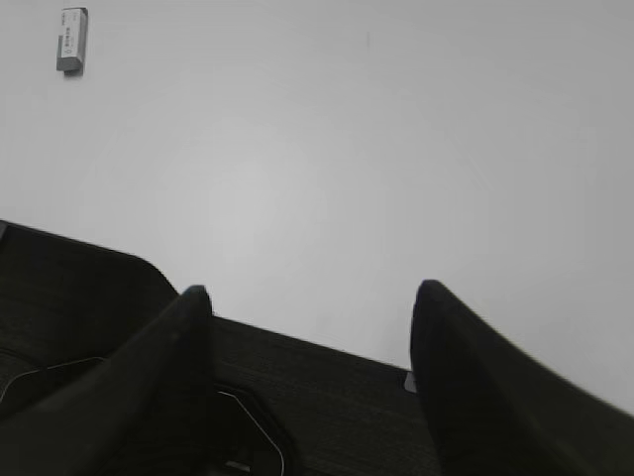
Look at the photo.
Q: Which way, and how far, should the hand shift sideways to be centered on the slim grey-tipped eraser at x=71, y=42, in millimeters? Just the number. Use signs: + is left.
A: 178
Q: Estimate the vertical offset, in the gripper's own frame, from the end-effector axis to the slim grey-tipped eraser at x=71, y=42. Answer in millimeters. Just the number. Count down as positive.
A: -42
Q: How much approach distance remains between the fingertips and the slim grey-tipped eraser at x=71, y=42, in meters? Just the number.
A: 0.300
